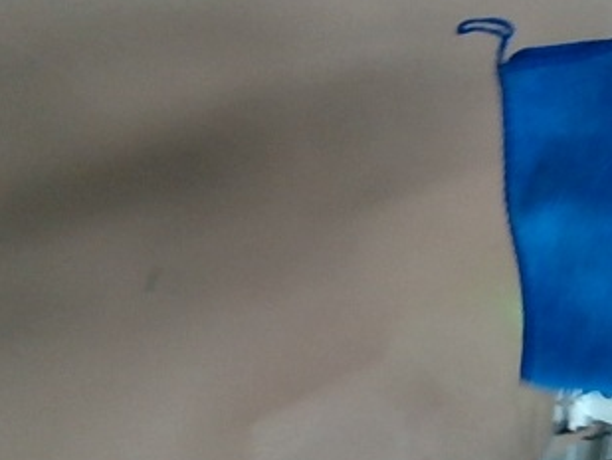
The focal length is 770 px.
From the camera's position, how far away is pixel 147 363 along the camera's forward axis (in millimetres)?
613

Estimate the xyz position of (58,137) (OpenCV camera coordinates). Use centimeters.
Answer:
(-15.8, -5.8, 52.0)

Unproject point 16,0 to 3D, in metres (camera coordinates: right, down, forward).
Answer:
(-0.168, -0.134, 0.482)

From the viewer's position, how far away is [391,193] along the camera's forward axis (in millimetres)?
721

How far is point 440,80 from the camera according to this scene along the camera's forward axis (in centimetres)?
71.6

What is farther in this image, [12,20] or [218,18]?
[218,18]

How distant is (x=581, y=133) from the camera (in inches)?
13.83

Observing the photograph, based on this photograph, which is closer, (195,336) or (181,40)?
(181,40)

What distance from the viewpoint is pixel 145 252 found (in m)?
0.58

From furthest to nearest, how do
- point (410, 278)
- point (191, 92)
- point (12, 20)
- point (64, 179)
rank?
1. point (410, 278)
2. point (191, 92)
3. point (64, 179)
4. point (12, 20)

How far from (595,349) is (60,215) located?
0.36 metres

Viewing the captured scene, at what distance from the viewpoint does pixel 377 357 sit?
30.75 inches

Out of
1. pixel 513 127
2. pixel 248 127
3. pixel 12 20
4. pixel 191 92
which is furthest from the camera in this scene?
pixel 248 127

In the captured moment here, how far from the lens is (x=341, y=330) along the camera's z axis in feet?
2.42

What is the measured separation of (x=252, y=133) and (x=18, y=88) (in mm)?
175

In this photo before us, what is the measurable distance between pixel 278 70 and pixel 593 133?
1.012 ft

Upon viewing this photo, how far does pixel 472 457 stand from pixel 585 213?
690 mm

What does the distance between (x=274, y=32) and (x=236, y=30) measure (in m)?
0.03

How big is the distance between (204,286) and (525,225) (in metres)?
0.33

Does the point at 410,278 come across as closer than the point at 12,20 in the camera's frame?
No

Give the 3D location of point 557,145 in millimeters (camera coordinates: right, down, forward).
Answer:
(119, -40, 354)

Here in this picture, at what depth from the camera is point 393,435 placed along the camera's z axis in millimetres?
837

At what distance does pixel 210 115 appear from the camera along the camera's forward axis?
0.58 meters
